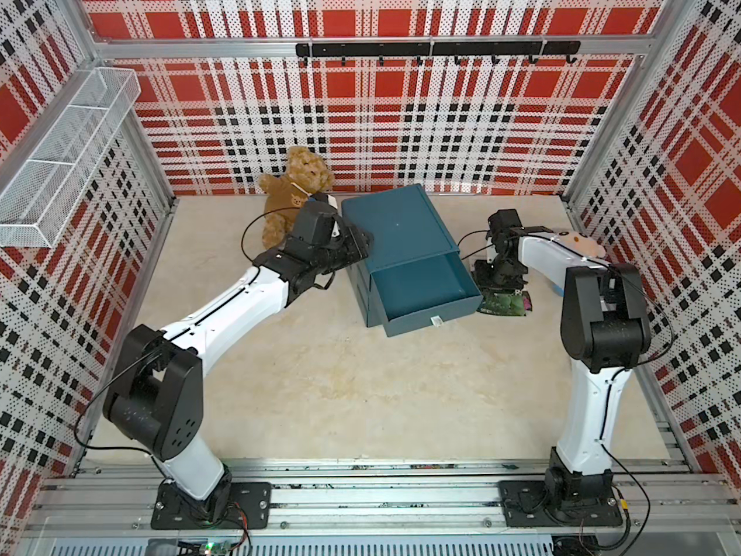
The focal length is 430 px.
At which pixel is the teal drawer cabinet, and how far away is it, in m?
(414, 270), 0.811 m
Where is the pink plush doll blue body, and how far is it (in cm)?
(588, 248), 104.3 cm
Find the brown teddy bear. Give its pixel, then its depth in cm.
(307, 173), 111.7 cm
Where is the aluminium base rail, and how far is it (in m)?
(439, 517), 0.741 m
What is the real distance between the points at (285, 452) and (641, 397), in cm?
73.3
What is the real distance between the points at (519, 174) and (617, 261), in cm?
34.2
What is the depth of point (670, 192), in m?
0.903
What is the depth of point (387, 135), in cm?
114.6
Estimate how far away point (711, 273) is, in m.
0.799
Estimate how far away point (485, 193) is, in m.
1.270
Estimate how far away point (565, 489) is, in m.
0.660
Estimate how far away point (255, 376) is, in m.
0.903
